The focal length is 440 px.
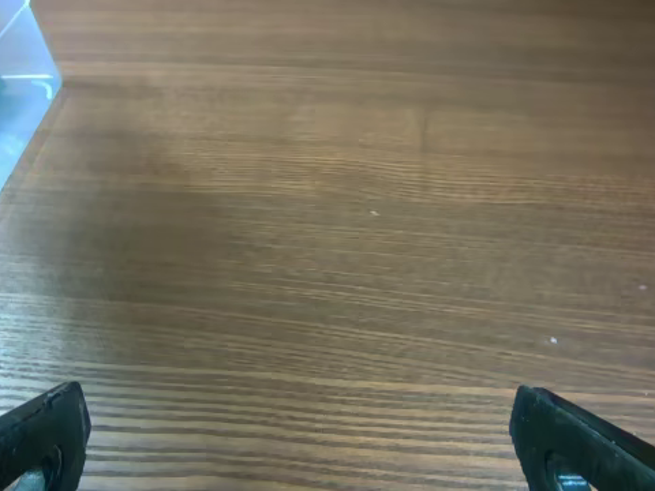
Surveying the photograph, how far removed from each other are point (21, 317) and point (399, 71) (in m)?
0.324

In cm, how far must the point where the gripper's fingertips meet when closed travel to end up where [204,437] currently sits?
12.3

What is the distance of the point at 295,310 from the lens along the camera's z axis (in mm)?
235

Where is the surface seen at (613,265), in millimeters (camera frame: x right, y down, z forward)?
(163, 11, 256)

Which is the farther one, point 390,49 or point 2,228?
point 390,49

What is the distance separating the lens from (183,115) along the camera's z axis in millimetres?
333

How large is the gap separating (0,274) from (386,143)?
256 millimetres

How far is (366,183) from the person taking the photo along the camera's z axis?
0.960 ft

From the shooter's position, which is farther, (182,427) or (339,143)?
(339,143)

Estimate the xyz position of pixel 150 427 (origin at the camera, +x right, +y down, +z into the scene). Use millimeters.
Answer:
(-80, 82, 196)

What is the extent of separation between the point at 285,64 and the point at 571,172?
0.781 ft

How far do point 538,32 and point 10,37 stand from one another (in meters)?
0.433

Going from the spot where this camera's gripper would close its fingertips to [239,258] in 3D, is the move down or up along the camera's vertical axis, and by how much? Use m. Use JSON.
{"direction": "up", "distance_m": 0.027}

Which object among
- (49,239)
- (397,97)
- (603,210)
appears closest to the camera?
(49,239)

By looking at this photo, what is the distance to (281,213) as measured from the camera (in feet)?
0.903

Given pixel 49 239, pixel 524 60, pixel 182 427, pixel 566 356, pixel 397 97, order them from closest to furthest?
1. pixel 182 427
2. pixel 566 356
3. pixel 49 239
4. pixel 397 97
5. pixel 524 60

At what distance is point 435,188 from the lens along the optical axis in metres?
0.290

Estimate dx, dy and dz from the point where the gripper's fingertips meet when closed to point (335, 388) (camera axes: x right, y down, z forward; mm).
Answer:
(7, 33, 115)

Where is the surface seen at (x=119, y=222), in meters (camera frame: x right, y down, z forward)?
(-0.129, -0.014, 0.268)

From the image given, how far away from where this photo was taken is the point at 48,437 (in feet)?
0.256

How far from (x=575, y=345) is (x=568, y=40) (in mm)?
314

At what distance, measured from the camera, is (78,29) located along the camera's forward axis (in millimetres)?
411

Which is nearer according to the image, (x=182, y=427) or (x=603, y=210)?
(x=182, y=427)

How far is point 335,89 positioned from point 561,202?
7.36 inches

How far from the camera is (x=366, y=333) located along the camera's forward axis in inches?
8.95

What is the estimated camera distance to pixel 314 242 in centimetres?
26.2

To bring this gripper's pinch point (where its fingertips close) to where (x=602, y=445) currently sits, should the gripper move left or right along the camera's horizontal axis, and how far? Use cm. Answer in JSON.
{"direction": "right", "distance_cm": 4.7}
